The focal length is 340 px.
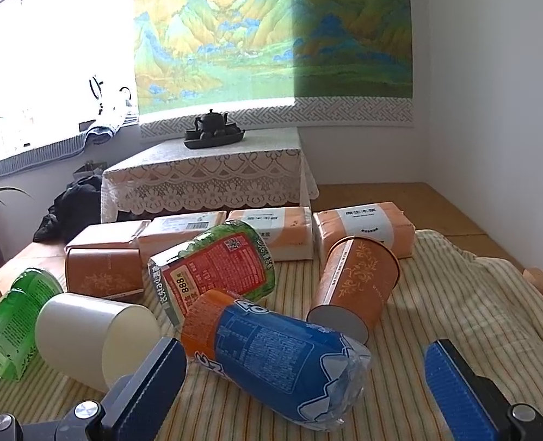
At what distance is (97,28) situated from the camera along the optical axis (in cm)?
166.7

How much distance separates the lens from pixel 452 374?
0.256 ft

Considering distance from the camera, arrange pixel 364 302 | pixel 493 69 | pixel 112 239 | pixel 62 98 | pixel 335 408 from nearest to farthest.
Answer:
pixel 335 408, pixel 364 302, pixel 112 239, pixel 493 69, pixel 62 98

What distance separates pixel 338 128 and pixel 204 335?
5.322 ft

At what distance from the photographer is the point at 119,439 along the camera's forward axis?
6.0cm

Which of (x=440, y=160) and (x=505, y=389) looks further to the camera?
(x=440, y=160)

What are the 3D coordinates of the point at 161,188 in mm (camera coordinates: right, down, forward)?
(-382, -115, 1119)

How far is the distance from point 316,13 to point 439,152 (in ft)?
3.129

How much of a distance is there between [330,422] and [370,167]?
1716 millimetres

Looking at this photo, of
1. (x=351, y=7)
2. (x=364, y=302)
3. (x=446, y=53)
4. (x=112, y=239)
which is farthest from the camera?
(x=351, y=7)

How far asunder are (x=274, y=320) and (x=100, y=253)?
0.231 metres

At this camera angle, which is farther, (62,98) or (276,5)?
(62,98)

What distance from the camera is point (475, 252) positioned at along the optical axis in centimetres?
101.3

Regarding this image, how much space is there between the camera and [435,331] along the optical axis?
262 mm

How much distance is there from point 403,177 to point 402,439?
1.759 meters

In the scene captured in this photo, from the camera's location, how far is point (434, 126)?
5.117ft

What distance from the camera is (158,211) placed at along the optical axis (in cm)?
115.2

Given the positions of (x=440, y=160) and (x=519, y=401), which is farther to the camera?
(x=440, y=160)

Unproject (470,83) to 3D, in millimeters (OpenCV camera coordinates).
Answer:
(796, -587, 1120)

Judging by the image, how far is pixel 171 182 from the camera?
1.109 m

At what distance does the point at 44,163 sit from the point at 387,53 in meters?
2.155

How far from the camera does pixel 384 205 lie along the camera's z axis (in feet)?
1.392

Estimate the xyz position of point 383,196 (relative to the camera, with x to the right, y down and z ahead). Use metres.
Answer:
(0.545, -0.123, 1.575)
